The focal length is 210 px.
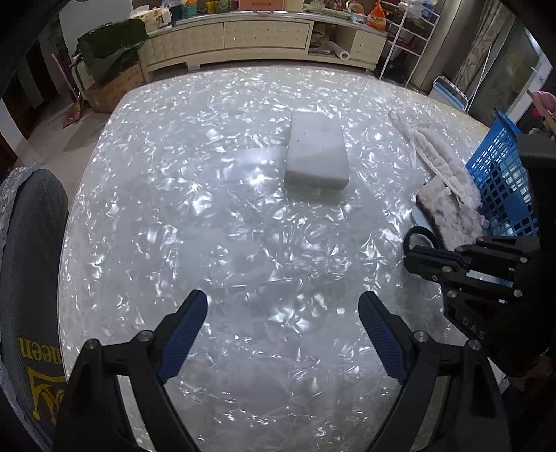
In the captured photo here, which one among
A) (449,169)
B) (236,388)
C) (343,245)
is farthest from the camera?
(449,169)

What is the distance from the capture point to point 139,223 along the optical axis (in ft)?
0.54

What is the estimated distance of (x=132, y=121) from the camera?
0.717 feet

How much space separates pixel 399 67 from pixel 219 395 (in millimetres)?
2174

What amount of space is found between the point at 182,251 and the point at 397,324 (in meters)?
0.16

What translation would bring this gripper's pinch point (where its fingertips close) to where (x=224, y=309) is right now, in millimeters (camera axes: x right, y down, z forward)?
(-42, 22, 16)

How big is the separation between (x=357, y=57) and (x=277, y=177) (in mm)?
1696

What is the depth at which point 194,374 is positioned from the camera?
0.404 feet

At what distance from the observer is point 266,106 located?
24.4cm

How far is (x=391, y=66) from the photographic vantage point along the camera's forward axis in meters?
1.20

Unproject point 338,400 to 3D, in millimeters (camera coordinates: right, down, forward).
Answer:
(45, 132, 125)

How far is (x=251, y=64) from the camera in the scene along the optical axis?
1.09m

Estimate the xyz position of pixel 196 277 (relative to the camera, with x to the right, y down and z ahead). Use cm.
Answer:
(-6.6, 3.4, 15.4)

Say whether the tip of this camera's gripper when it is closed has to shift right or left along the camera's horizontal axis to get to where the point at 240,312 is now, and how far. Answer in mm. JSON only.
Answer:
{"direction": "left", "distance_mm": 29}

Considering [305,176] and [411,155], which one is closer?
[305,176]

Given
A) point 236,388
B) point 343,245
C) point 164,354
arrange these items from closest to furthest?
1. point 164,354
2. point 236,388
3. point 343,245

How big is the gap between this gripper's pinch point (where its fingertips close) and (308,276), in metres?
0.04

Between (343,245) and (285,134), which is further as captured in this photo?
(285,134)

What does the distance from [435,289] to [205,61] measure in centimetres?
160.7

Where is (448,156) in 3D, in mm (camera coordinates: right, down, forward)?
(236, -107, 217)

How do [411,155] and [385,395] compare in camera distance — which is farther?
[411,155]

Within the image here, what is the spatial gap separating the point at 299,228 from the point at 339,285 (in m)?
0.06

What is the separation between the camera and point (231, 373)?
0.13 m

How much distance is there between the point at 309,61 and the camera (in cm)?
119.2

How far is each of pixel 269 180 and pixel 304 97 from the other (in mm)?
166

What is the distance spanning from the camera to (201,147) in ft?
0.67

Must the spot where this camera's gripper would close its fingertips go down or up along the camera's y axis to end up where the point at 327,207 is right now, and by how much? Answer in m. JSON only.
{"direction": "up", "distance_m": 0.058}
